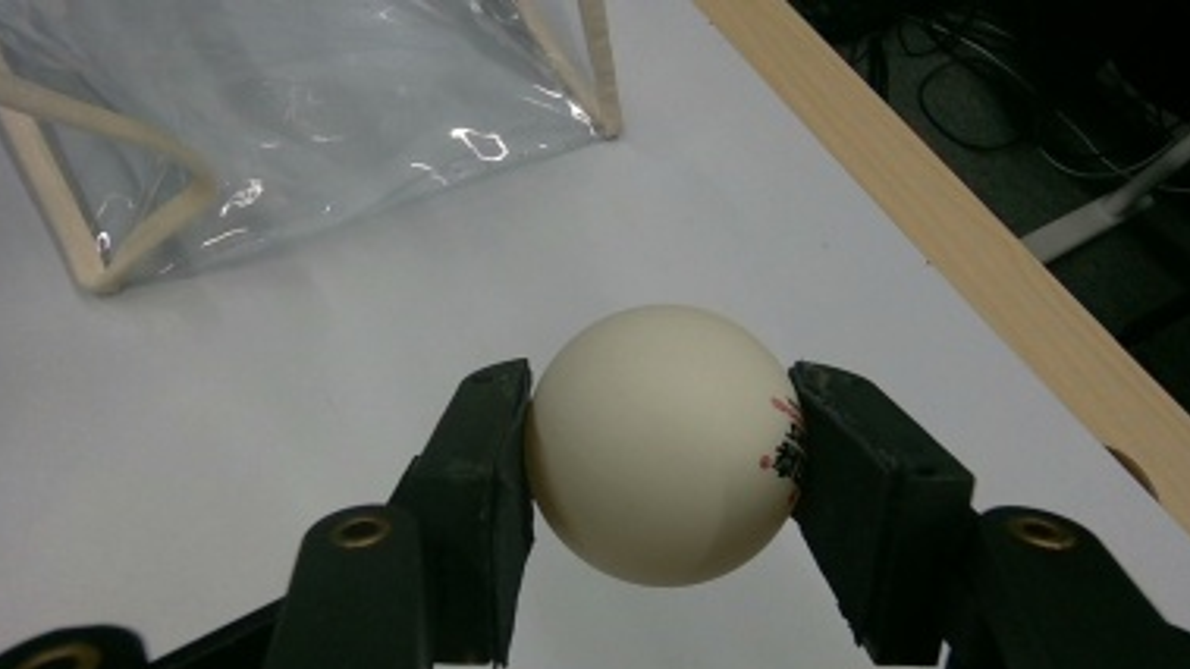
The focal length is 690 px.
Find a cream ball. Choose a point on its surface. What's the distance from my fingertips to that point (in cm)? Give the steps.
Where the fingertips would meet: at (659, 416), depth ≈ 11.2 cm
Cream ball: at (664, 444), depth ≈ 8.3 cm
Forward = object depth - fingertip depth = 8.3 - 11.2 = -2.9 cm
Right of the fingertips ≈ -0.2 cm
Down from the fingertips ≈ 0.2 cm
Distance = √(forward² + right² + down²) = √((-2.9)² + (-0.2)² + 0.2²) = 2.9 cm
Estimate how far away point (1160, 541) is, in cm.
30.5
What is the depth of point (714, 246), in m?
0.337
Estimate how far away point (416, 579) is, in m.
0.063
